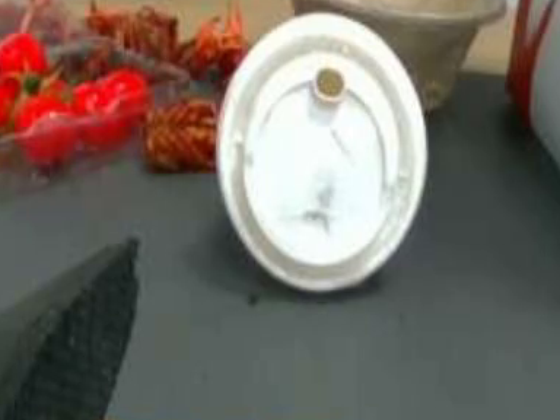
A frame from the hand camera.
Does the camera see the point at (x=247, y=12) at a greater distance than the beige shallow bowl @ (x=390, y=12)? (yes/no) yes
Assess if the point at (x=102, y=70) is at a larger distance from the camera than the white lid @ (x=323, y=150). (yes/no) yes
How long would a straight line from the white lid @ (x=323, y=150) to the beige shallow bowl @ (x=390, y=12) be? 0.158 metres
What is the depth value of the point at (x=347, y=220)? 0.304 metres
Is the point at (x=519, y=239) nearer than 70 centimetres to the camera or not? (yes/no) yes
